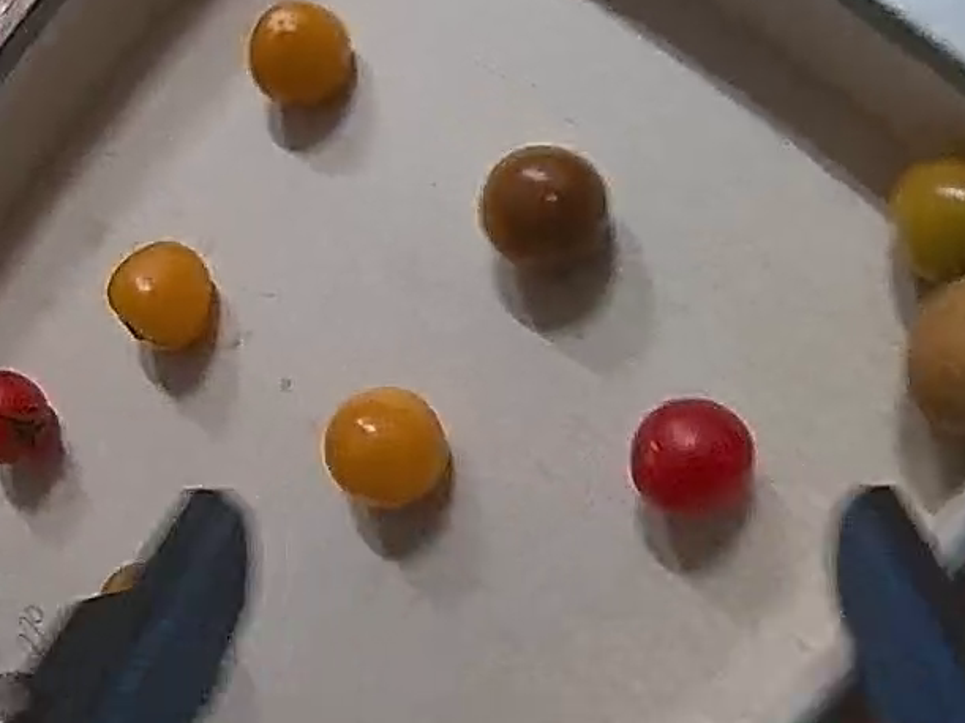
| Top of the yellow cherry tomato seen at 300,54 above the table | 24 mm |
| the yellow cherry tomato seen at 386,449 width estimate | 22 mm |
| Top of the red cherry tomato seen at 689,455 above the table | 22 mm |
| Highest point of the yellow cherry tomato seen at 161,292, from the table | 25 mm |
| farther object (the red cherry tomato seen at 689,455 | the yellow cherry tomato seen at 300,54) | the yellow cherry tomato |
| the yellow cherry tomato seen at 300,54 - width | 22 mm |
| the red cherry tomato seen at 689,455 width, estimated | 20 mm |
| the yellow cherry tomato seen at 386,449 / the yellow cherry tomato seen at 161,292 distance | 59 mm |
